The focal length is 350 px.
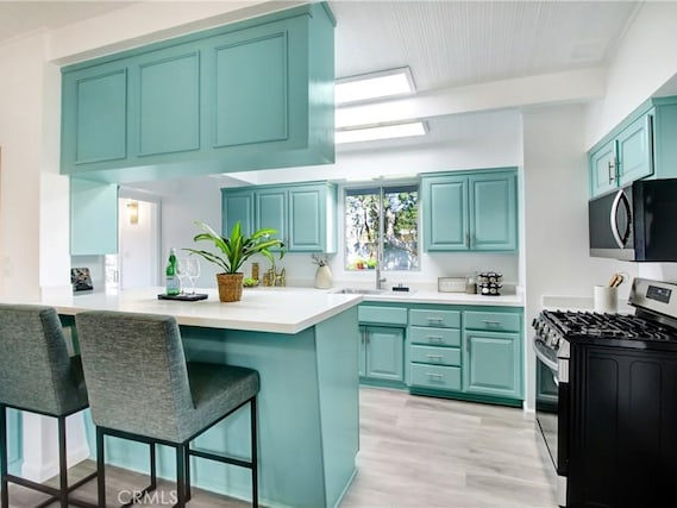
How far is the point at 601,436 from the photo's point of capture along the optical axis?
1.68 m

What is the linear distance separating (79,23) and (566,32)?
9.50ft

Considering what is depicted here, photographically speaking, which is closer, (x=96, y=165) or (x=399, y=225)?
(x=96, y=165)

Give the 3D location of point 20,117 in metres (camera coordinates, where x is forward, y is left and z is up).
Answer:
(2.27, 2.02, 0.87)

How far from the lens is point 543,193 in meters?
2.78

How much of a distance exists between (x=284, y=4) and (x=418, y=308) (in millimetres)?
2499

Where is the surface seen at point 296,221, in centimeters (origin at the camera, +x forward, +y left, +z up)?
(401, 47, 36)

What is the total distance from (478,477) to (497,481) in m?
0.10

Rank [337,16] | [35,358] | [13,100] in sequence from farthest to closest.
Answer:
[13,100] → [337,16] → [35,358]

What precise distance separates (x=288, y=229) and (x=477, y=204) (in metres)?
2.02

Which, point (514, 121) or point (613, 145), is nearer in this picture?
point (613, 145)

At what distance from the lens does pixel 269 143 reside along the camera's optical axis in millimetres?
1808

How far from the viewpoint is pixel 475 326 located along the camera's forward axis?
3052mm

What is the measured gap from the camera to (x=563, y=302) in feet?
8.88

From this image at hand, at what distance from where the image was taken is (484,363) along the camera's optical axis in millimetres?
3016

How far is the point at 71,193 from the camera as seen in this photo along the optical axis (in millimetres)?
2366

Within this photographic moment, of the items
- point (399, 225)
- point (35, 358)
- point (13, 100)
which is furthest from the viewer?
point (399, 225)

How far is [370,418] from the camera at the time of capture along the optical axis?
2.80 meters

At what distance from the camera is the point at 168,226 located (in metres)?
4.77

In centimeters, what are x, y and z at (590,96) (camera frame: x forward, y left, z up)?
(244, -176, 110)

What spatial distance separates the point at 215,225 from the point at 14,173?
7.78ft

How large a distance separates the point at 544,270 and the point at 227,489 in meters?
2.63

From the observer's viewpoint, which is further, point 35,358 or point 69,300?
point 69,300
